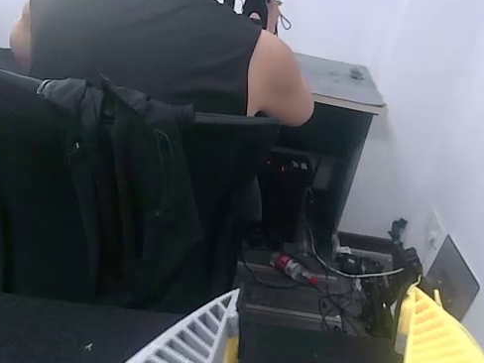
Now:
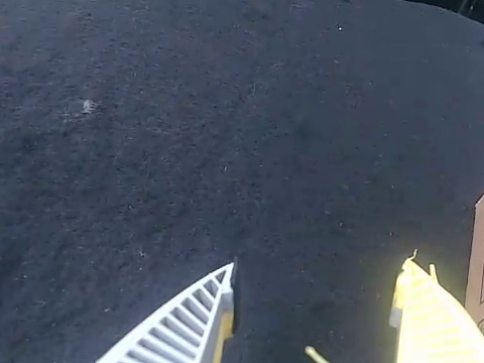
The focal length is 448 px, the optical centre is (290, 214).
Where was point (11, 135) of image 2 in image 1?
out of view
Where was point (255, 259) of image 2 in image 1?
out of view
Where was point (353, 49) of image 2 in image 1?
out of view
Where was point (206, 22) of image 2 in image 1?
out of view
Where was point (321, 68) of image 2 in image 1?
out of view
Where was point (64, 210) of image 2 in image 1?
out of view
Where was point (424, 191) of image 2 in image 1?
out of view
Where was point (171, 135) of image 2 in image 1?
out of view
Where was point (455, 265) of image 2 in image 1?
out of view
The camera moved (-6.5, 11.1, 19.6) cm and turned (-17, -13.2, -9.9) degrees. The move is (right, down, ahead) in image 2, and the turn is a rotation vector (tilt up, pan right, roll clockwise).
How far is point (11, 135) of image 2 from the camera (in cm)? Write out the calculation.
In image 1: out of view, so can't triangulate
Depth by eye ≈ 20.6 cm
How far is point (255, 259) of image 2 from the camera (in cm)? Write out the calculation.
In image 1: out of view, so can't triangulate
Depth by eye ≈ 19.7 cm
